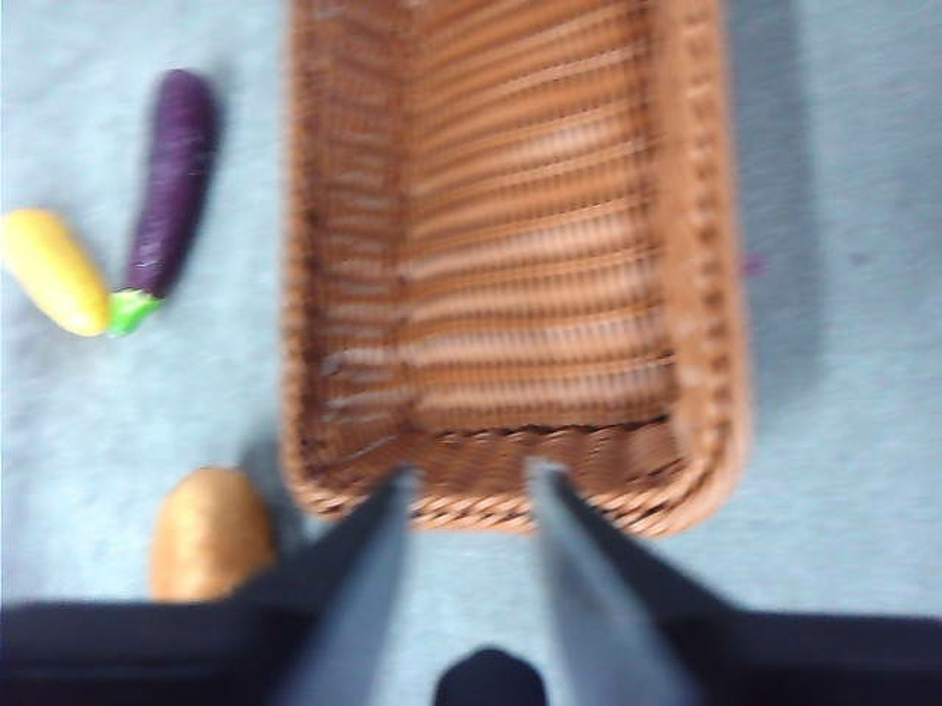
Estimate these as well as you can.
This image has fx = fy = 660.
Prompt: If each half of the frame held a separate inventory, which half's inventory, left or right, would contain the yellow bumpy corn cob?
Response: left

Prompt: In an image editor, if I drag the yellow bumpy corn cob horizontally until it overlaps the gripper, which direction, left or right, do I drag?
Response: right

